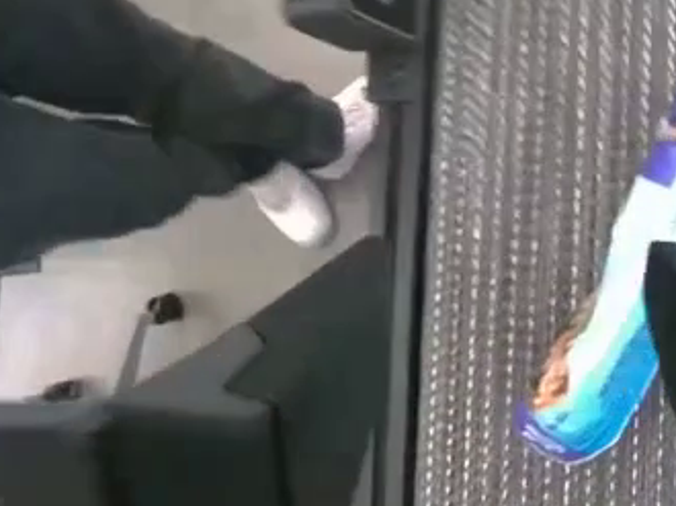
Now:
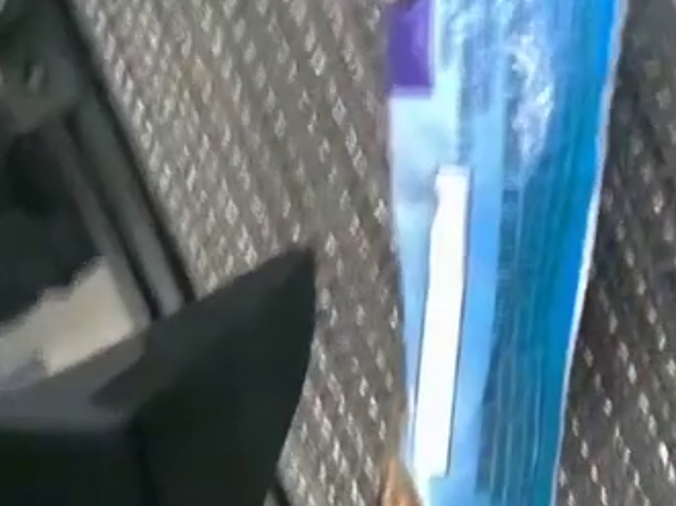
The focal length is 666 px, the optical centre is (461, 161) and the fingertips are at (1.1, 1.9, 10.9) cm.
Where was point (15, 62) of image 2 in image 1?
[383, 64]
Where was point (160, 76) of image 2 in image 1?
[469, 112]
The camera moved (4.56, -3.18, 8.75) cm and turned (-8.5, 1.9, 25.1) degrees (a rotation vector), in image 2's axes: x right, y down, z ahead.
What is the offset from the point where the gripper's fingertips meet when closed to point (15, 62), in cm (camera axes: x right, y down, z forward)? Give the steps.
In image 1: (383, 64)
Lens distortion: small
Without the rotation = (383, 64) rotated by (8.5, -1.9, -25.1) degrees = (302, 12)
Parallax in x = 302 - 15 = 287 px
Pixels from centre = 302 - 461 = -159 px
Depth = (focal length * move right - pixels from centre * move ahead) / parallax = (666 * 4.56 - (-159) * 8.75) / 287 = (3036.96 - (-1391.25)) / 287 = 4428.21 / 287 = 15.4 cm
Right of the camera = (x - centre x) * depth / focal length = (15 - 461) * 15.4 / 666 = -10.3 cm
Down from the camera = (y - centre y) * depth / focal length = (62 - 161) * 15.4 / 666 = -2.3 cm
From the fingertips = (right, down, depth) - fingertips = (-10.3, -2.3, 15.4) - (1.1, 1.9, 10.9) = (-11.4, -4.2, 4.5) cm
Between the fingers? no
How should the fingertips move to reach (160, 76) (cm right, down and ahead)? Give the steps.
In image 1: (469, 112)
Lens distortion: small
Without the rotation = (469, 112) rotated by (8.5, -1.9, -25.1) degrees = (404, 20)
Parallax in x = 404 - 160 = 244 px
Pixels from centre = 404 - 461 = -57 px
Depth = (focal length * move right - pixels from centre * move ahead) / parallax = (666 * 4.56 - (-57) * 8.75) / 244 = (3036.96 - (-498.75)) / 244 = 3535.71 / 244 = 14.5 cm
Right of the camera = (x - centre x) * depth / focal length = (160 - 461) * 14.5 / 666 = -6.6 cm
Down from the camera = (y - centre y) * depth / focal length = (76 - 161) * 14.5 / 666 = -1.9 cm
From the fingertips = (right, down, depth) - fingertips = (-6.6, -1.9, 14.5) - (1.1, 1.9, 10.9) = (-7.7, -3.8, 3.6) cm
Between the fingers? no
